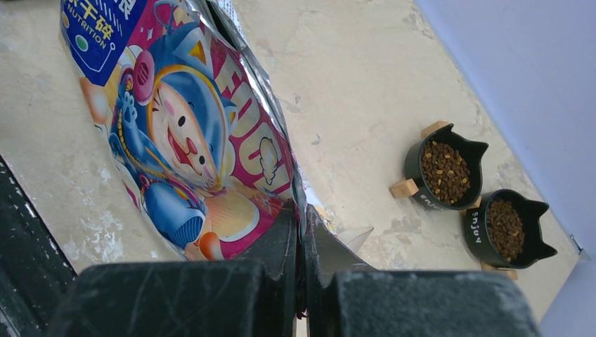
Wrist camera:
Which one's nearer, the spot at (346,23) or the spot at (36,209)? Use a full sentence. Of the spot at (346,23) and the spot at (36,209), the camera is closer to the spot at (36,209).
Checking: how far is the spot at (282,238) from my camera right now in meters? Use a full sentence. From the viewpoint of this photo, the spot at (282,238) is 0.097 metres away.
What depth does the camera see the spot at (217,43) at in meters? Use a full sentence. The range from the camera to the spot at (217,43) is 0.149 metres.
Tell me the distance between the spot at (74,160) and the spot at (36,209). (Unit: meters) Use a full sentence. The spot at (74,160) and the spot at (36,209) sit about 0.063 metres from each other.
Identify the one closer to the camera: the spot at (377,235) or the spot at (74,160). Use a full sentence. Between the spot at (377,235) and the spot at (74,160), the one that comes first in depth is the spot at (74,160).
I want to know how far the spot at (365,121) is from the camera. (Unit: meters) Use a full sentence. The spot at (365,121) is at a depth of 0.501 metres.
